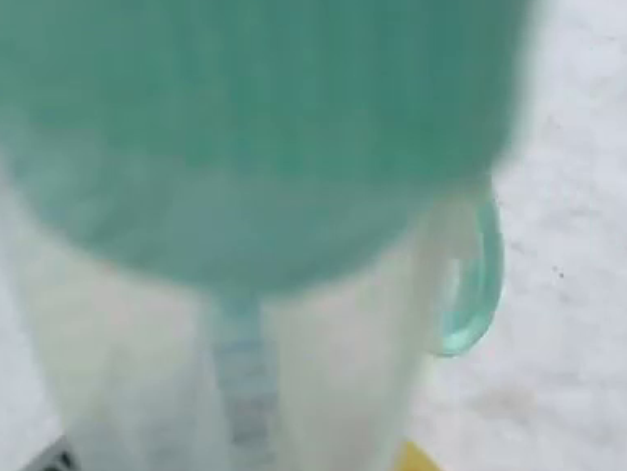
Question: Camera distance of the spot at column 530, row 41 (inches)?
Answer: 13.1 inches

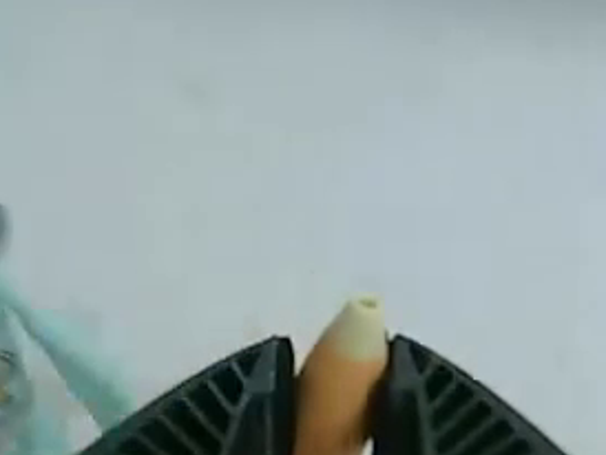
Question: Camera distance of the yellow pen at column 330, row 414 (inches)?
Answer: 5.4 inches

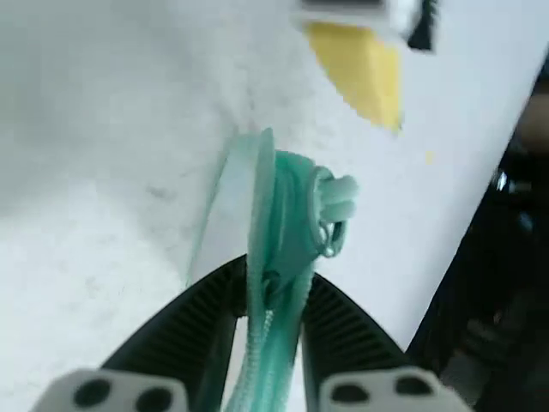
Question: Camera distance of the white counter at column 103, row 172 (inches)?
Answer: 9.8 inches

